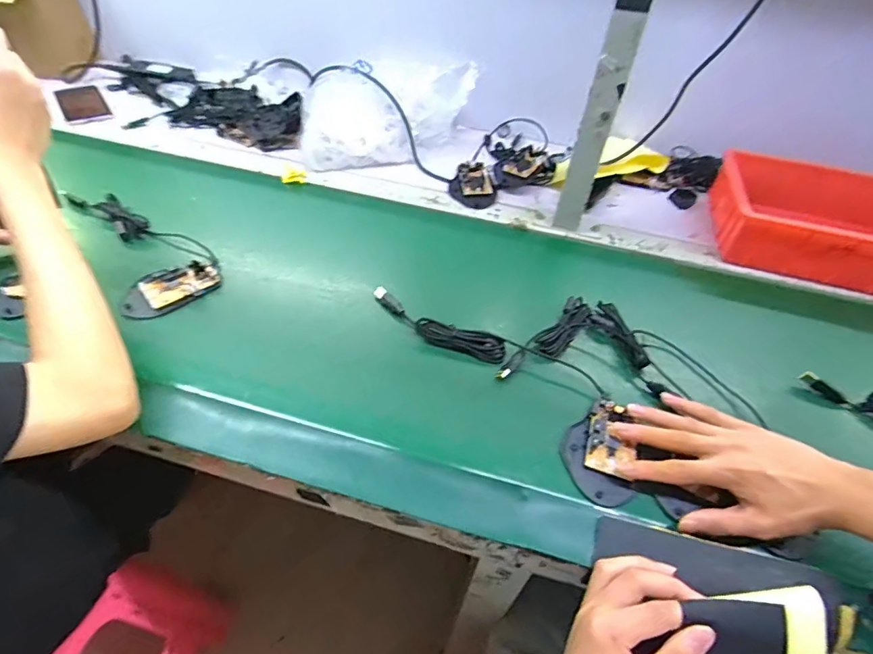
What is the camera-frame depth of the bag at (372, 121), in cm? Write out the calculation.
Edges: (304, 98), (476, 85)
Real size across the line of sight ≈ 29.6 cm
Size in pixels = √((476 − 304)² + (98 − 85)²) = 172 px
Focal length ≈ 480 px
Distance from the camera = focal length × real size / size in pixels = 480 × 29.6 / 172 = 82.6 cm
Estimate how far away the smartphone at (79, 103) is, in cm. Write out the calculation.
Edges: (53, 92), (112, 115)
Real size across the line of sight ≈ 11.6 cm
Size in pixels = √((112 − 53)² + (115 − 92)²) = 63 px
Distance from the camera = focal length × real size / size in pixels = 480 × 11.6 / 63 = 88.4 cm
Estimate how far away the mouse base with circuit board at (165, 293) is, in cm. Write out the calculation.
Edges: (120, 307), (220, 272)
Real size across the line of sight ≈ 12.4 cm
Size in pixels = √((220 − 120)² + (307 − 272)²) = 106 px
Distance from the camera = focal length × real size / size in pixels = 480 × 12.4 / 106 = 56.2 cm
